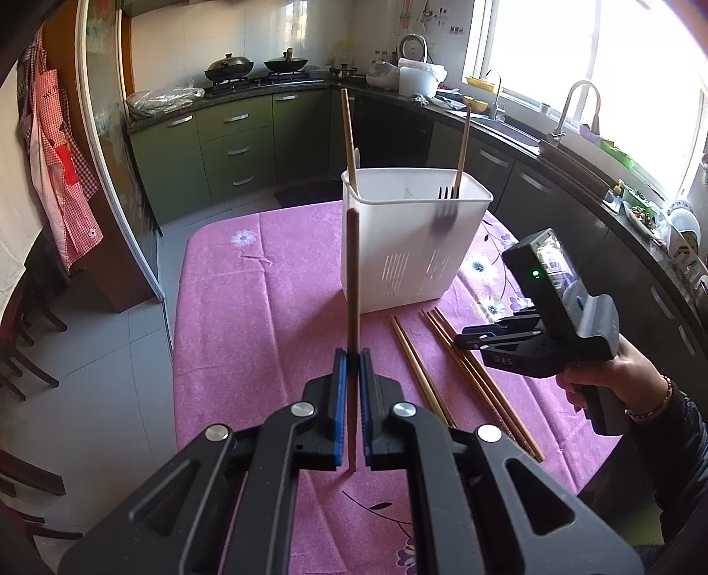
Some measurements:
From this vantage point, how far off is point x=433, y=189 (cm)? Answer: 27.2 cm
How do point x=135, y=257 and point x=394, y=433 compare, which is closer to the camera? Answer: Point x=394, y=433
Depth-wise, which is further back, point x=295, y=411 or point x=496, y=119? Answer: Point x=496, y=119
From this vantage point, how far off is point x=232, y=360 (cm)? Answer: 27.3 cm
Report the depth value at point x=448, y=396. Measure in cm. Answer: 26.2 cm
